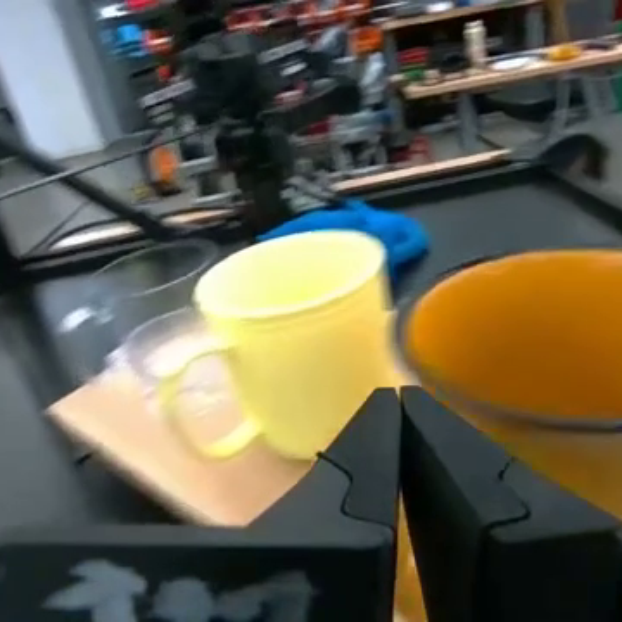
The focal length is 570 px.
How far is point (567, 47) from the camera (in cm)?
214.6
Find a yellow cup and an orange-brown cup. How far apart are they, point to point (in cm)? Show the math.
Yellow cup: at (301, 318), depth ≈ 22.1 cm
Orange-brown cup: at (593, 348), depth ≈ 21.4 cm
Offset across the image ≈ 11.2 cm
Depth offset = 22.1 - 21.4 = 0.7 cm
Total distance = √(offset across the image² + depth offset²) = √(11.2² + 0.7²) = 11.2 cm
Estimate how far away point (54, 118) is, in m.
4.28
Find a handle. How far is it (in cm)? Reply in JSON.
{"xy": [241, 437], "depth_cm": 25.3}
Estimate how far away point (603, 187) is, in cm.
60.5
